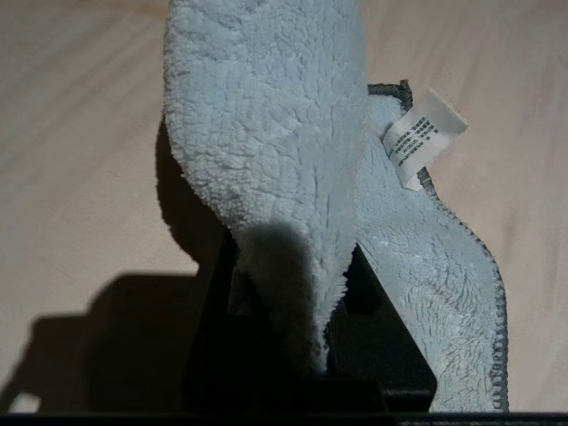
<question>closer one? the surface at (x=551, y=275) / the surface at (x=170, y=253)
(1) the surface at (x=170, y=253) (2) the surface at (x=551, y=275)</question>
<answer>(1) the surface at (x=170, y=253)</answer>
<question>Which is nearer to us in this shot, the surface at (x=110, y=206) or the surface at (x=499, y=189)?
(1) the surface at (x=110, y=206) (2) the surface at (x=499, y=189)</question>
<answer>(1) the surface at (x=110, y=206)</answer>
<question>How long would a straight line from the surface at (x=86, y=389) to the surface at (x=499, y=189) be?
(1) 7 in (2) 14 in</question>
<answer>(1) 7 in</answer>
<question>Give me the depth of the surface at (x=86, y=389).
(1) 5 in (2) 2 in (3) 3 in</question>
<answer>(1) 5 in</answer>
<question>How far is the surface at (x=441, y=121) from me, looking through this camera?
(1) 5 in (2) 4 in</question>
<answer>(1) 5 in</answer>
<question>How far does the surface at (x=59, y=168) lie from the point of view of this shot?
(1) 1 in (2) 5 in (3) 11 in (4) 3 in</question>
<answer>(2) 5 in</answer>
